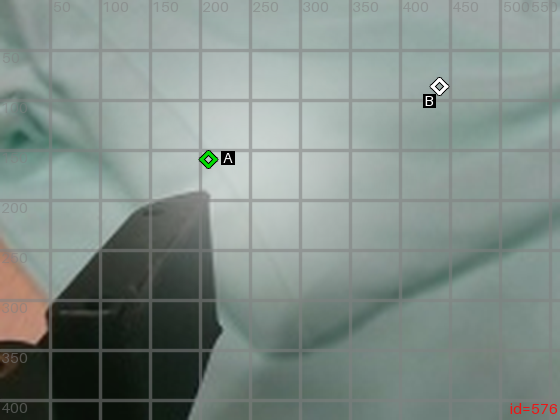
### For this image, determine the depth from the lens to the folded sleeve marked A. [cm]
around 13.4 centimetres

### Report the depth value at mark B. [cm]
around 14.1 centimetres

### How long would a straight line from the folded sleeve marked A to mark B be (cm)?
around 5.2 centimetres

